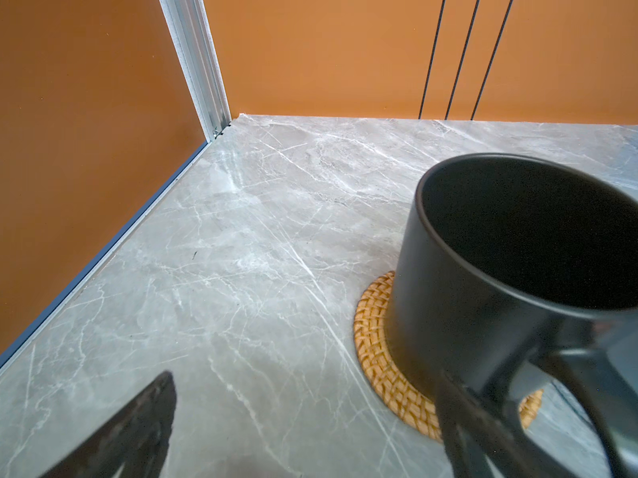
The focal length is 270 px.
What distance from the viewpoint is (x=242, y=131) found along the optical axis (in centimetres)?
39.4

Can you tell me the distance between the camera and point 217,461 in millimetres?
139

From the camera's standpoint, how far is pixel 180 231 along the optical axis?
0.843 ft

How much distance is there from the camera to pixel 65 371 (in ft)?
0.564

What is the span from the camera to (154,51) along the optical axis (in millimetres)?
340

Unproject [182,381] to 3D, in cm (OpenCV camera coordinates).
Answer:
(-8.6, 8.3, 16.6)

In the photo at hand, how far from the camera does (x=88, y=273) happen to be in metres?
0.270

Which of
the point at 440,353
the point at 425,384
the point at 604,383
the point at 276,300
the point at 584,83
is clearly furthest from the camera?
the point at 584,83

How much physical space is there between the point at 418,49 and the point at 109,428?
45.0 centimetres

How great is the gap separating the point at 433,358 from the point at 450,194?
0.242 ft

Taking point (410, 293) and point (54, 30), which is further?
point (54, 30)

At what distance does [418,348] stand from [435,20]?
38.4cm

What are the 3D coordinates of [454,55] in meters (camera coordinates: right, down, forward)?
(0.178, -0.228, 0.360)

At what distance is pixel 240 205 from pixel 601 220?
259 millimetres

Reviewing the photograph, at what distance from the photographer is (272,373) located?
6.61 inches

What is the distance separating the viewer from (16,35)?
0.665 feet

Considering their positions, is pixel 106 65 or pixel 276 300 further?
pixel 106 65

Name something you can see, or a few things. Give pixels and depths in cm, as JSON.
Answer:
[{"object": "orange rattan coaster", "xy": [377, 343], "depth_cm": 17.2}, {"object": "black cup", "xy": [472, 289], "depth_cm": 8.8}]
